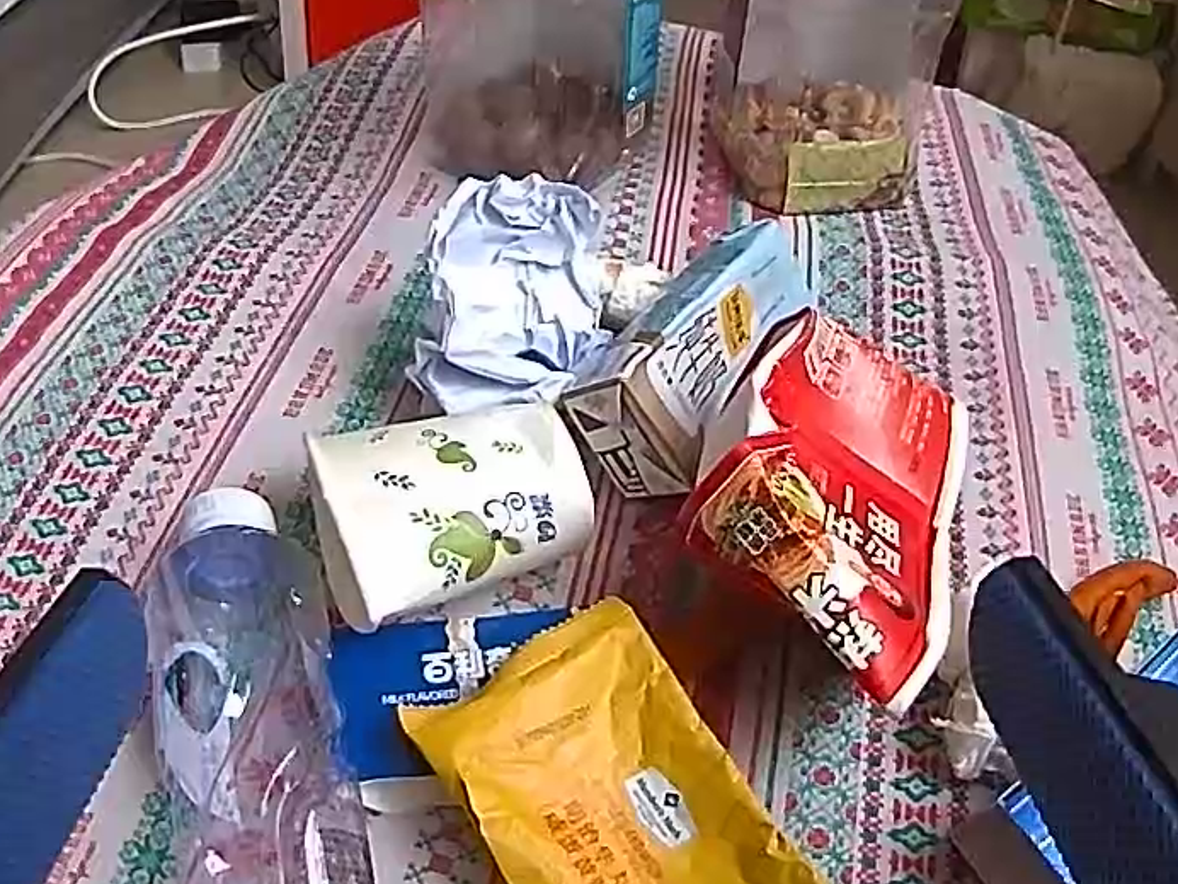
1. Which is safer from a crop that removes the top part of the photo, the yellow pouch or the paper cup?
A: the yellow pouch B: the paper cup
A
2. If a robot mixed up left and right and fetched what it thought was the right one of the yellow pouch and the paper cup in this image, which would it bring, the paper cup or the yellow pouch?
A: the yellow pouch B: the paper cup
B
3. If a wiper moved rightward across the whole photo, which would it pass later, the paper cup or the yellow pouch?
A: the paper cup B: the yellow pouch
B
